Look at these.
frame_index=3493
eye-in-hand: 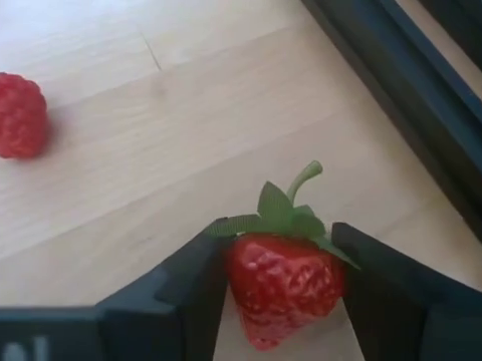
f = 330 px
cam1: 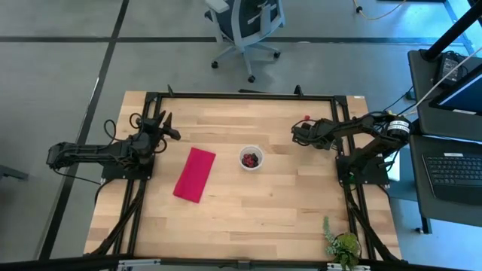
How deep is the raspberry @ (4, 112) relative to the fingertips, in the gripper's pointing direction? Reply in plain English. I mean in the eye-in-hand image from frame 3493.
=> Roughly 9 mm.
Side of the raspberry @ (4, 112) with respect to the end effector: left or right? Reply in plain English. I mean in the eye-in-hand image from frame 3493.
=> That's left.
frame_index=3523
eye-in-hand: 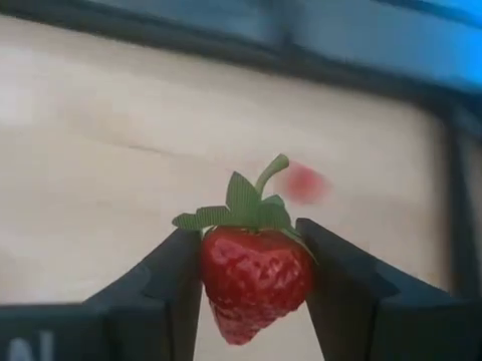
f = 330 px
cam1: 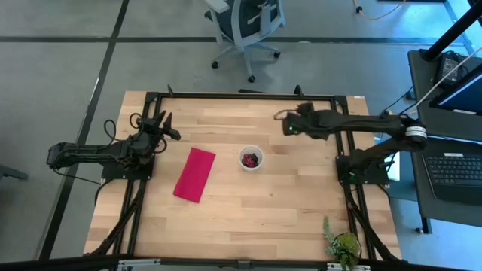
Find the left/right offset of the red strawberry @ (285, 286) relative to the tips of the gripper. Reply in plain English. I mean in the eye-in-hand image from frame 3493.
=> Best guess: 3 mm to the left.
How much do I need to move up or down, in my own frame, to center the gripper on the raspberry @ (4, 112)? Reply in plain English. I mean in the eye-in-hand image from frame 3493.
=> Around 40 mm up, I think.
